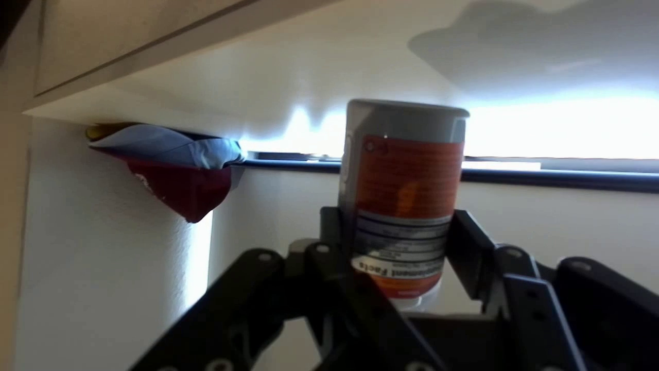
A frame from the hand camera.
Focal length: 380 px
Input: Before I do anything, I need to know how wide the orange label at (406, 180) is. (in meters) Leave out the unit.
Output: 0.038
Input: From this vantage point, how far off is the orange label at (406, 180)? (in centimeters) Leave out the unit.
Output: 14.2
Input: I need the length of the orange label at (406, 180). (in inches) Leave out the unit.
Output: 2.4
